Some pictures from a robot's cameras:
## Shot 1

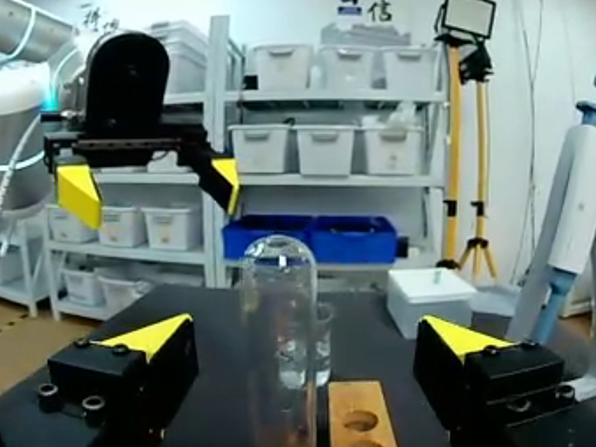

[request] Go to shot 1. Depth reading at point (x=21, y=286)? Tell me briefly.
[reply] It's roughly 7.2 ft from the lens.
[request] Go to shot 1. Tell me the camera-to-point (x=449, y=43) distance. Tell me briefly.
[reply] I'd estimate 4.9 ft.
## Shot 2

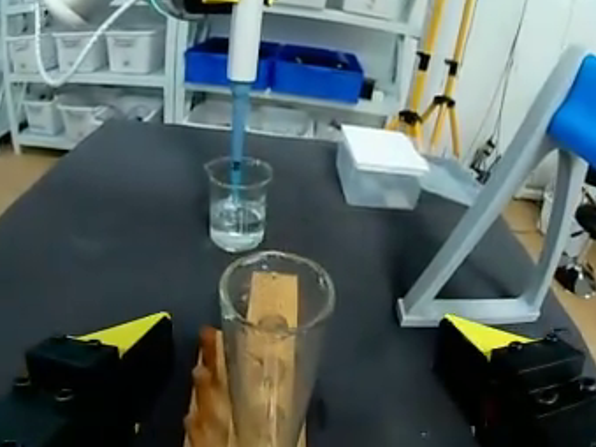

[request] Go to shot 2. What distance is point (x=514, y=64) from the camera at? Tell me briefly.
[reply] I'd say 6.7 ft.
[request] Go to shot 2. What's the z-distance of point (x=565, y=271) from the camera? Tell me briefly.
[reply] The depth is 5.3 ft.
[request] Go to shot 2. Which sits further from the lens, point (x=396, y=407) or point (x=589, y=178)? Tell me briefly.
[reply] That's point (x=589, y=178).
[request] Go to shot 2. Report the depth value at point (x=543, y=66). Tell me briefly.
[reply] Roughly 6.7 ft from the viewpoint.
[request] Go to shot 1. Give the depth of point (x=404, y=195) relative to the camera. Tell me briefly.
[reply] Estimated at 7.4 ft.
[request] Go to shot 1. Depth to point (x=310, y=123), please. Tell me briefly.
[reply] It's roughly 7.1 ft from the lens.
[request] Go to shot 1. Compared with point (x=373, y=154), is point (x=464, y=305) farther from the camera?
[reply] no
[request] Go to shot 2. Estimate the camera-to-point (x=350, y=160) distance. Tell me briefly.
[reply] It's roughly 1.6 ft from the lens.
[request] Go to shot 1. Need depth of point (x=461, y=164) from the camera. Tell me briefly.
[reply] Looks like 7.2 ft.
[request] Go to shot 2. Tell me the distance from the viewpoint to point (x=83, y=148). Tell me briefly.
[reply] Close to 1.7 ft.
